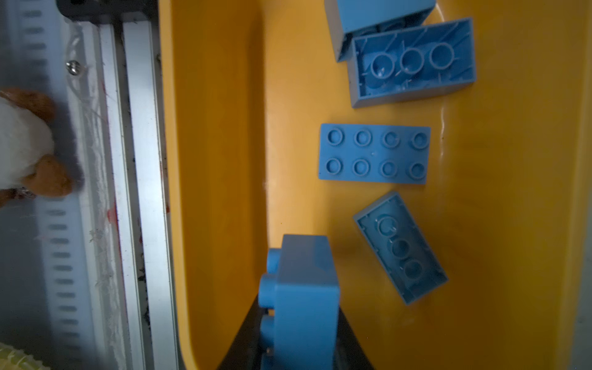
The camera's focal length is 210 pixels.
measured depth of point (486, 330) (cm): 11
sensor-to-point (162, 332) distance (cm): 17
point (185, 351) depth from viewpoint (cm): 9
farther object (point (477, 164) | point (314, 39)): point (314, 39)
